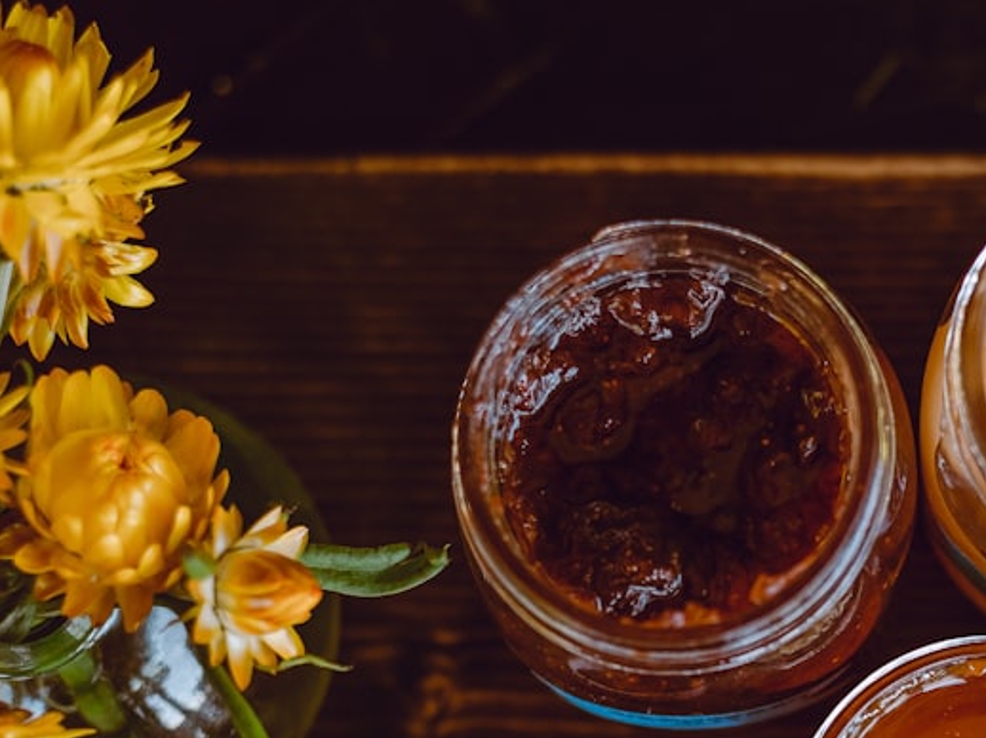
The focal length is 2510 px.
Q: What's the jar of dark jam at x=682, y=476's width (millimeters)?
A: 75 mm
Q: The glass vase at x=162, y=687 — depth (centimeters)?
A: 40.9 cm
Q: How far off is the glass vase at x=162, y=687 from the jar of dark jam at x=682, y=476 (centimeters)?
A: 9.1 cm
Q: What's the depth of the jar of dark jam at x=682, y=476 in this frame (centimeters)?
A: 40.6 cm
